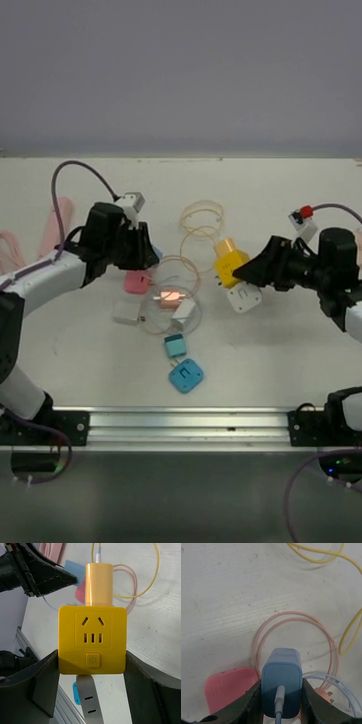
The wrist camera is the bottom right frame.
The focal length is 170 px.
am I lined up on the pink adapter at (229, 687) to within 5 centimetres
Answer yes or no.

no

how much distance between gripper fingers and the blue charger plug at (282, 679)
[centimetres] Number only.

3.3

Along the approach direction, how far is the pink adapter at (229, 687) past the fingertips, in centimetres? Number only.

1.3

